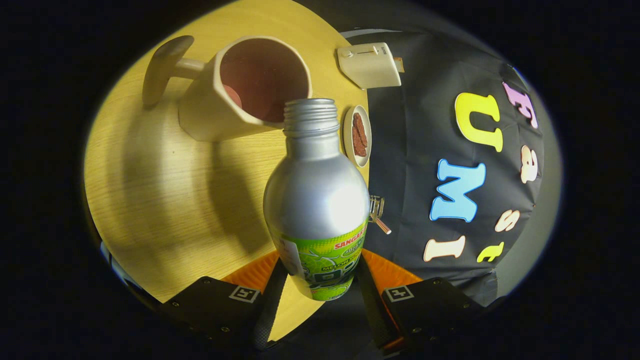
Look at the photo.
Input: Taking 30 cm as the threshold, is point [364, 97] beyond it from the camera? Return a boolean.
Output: True
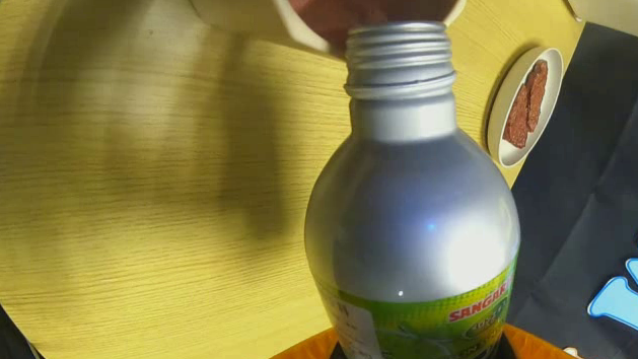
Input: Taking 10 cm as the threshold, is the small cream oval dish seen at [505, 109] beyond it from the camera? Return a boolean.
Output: True
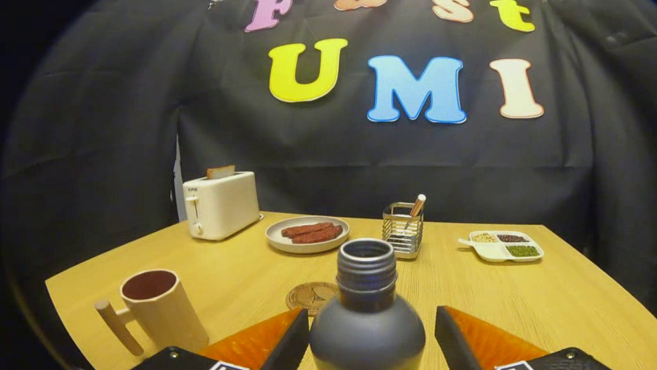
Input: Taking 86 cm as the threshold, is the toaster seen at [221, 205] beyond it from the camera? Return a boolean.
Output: False
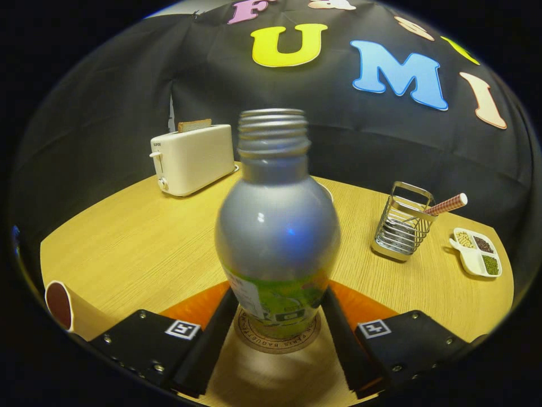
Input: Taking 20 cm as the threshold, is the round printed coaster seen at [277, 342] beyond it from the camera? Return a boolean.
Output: False
